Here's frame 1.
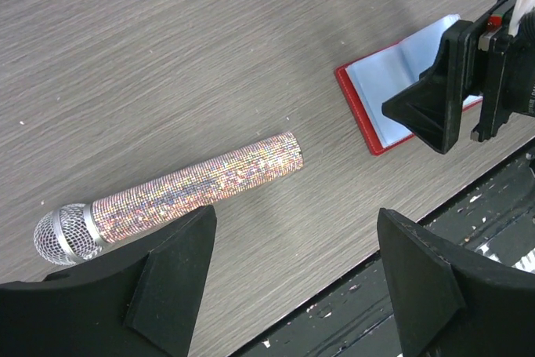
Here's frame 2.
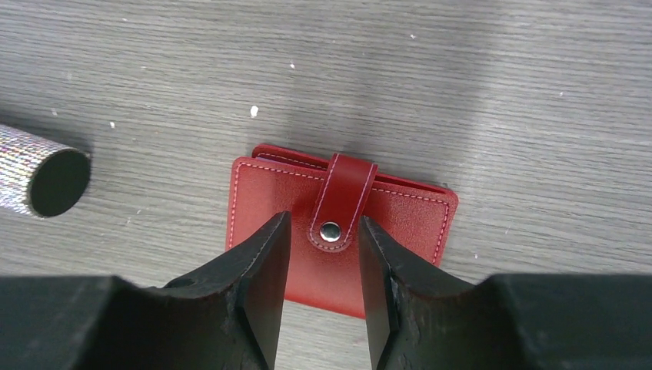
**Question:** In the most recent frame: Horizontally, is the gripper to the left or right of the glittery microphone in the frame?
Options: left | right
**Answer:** right

